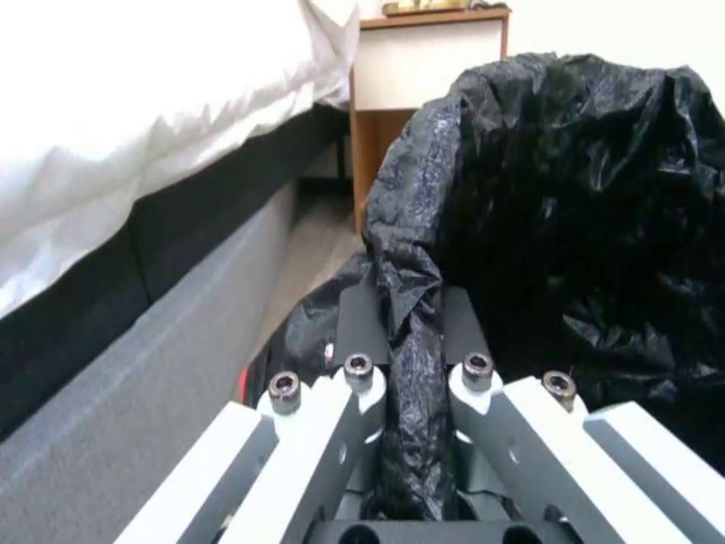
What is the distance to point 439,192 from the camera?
0.120 m

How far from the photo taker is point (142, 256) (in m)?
0.448

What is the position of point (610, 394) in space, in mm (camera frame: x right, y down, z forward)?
(134, 49, 200)

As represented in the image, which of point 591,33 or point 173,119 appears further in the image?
point 591,33

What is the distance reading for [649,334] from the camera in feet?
0.638

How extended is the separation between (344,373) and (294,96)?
690mm

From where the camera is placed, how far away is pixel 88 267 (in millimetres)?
372

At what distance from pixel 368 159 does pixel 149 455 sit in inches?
34.57

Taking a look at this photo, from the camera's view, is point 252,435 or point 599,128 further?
point 599,128

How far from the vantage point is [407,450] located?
8.6 cm

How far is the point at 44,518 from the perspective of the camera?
32.9 cm

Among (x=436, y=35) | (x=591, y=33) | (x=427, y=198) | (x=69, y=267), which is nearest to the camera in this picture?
(x=427, y=198)

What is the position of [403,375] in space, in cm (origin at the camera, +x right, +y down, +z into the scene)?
(1.0, 1.9, 9.4)

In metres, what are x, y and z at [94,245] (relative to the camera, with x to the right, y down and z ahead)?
(-0.256, -0.020, 0.349)

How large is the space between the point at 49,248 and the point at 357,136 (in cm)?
81.2

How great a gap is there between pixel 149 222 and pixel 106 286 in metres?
0.080

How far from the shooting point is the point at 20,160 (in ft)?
0.846

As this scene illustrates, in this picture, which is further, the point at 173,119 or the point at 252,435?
the point at 173,119

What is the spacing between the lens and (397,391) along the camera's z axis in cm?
9.2

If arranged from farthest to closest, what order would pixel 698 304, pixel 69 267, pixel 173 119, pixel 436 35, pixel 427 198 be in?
pixel 436 35 > pixel 173 119 > pixel 69 267 > pixel 698 304 > pixel 427 198

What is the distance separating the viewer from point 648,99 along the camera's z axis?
0.536 feet

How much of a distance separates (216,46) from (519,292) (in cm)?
44.4

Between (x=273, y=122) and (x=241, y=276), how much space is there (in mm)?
209
